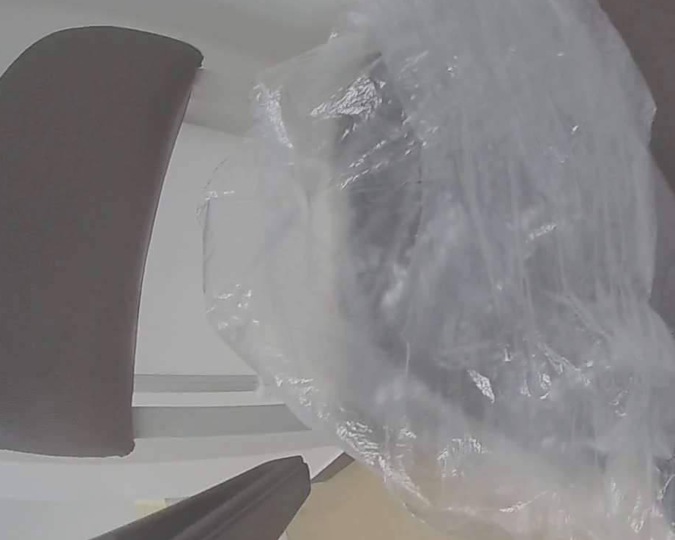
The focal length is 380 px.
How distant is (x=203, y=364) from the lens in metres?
0.815

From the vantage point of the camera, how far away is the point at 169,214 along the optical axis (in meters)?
0.512

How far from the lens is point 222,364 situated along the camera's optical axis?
831 mm

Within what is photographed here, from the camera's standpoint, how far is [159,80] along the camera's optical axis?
36.0 cm

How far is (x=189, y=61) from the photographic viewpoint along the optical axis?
37.9cm

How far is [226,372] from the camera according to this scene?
85.9 cm

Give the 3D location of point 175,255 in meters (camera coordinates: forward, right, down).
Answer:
(0.569, -0.239, -0.022)

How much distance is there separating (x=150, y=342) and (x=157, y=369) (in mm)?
93

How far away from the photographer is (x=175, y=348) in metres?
0.749

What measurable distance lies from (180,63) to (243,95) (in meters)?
0.075

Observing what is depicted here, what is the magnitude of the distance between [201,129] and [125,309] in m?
0.227

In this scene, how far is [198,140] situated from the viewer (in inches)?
17.14

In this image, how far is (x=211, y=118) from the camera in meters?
0.422

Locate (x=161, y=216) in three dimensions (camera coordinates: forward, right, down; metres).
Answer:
(0.519, -0.239, -0.071)

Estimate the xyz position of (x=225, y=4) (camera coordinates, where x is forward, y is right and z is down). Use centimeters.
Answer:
(54.8, -20.3, -40.8)

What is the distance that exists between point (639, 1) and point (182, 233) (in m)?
0.551
